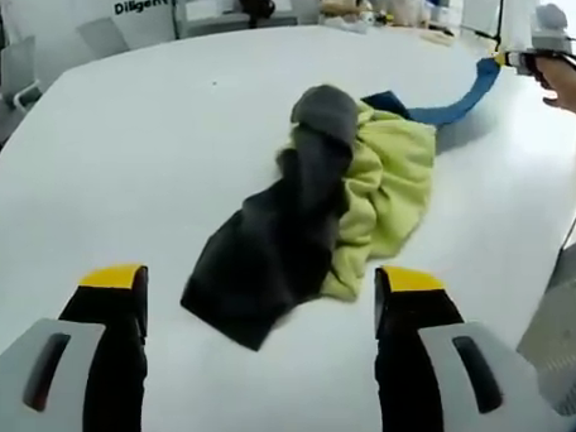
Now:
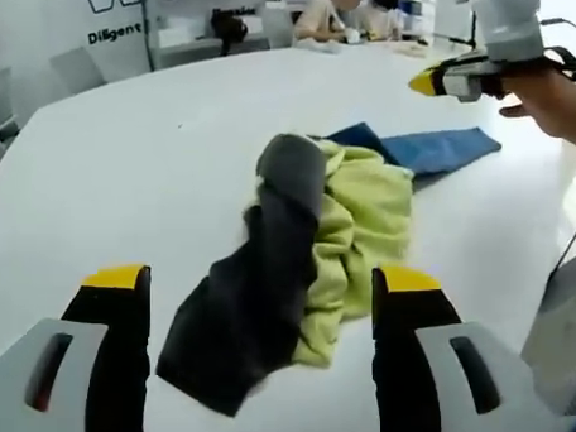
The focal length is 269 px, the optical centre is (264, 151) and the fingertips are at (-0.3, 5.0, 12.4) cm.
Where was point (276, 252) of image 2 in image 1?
[310, 185]
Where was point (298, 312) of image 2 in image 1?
[330, 241]
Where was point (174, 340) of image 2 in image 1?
[206, 266]
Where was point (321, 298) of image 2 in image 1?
[351, 231]
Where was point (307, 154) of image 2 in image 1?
[342, 102]
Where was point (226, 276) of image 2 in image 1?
[260, 209]
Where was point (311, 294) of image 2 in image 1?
[342, 226]
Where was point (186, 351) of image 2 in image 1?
[216, 279]
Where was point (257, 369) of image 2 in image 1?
[287, 296]
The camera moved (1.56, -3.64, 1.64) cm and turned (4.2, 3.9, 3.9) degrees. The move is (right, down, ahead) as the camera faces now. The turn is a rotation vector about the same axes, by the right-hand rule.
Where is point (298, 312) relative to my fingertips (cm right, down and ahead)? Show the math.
Same point in image 1: (330, 241)
Lens distortion: too large to triangulate
Estimated depth ≈ 15.6 cm
Right of the camera ≈ 2.3 cm
Down from the camera ≈ 10.8 cm
From the fingertips = (right, down, depth) - fingertips = (2.3, 10.8, 15.6) - (-0.3, 5.0, 12.4) = (2.6, 5.8, 3.2) cm
Would the fingertips close on that exact spot? no
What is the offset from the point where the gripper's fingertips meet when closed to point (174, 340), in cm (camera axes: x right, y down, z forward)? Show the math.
Same point in image 1: (206, 266)
Lens distortion: too large to triangulate
Estimated depth ≈ 14.1 cm
Right of the camera ≈ -6.1 cm
Down from the camera ≈ 12.8 cm
From the fingertips = (right, down, depth) - fingertips = (-6.1, 12.8, 14.1) - (-0.3, 5.0, 12.4) = (-5.8, 7.8, 1.7) cm
Would the fingertips close on that exact spot? no
